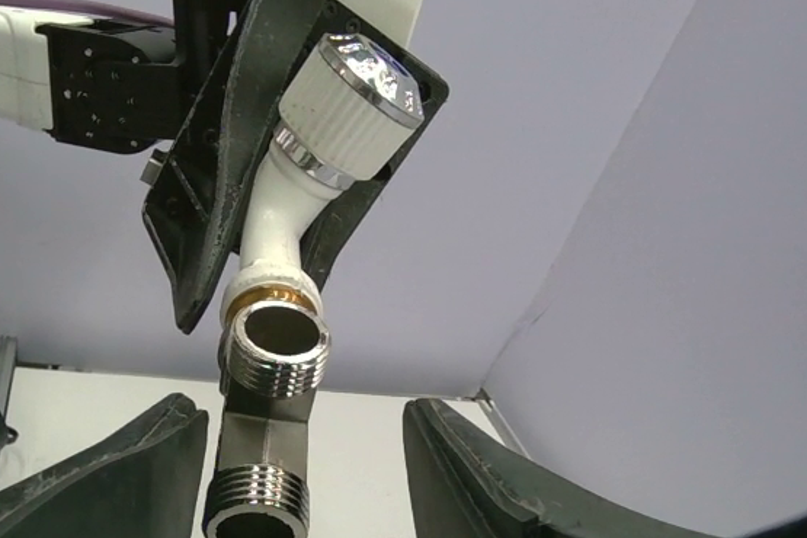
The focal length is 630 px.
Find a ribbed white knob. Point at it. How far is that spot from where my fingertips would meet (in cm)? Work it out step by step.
Where the fingertips would meet: pixel (303, 410), depth: about 14.9 cm
Ribbed white knob: pixel (351, 103), depth: about 17.4 cm
Forward = object depth - fingertip depth = 17.4 - 14.9 = 2.5 cm
Right of the fingertips: about 1.3 cm
Down from the fingertips: about -8.2 cm
Distance = sqrt(forward^2 + right^2 + down^2) = sqrt(2.5^2 + 1.3^2 + (-8.2)^2) = 8.7 cm
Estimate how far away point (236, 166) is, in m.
0.20
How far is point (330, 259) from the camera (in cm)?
21.6
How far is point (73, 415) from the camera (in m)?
0.74
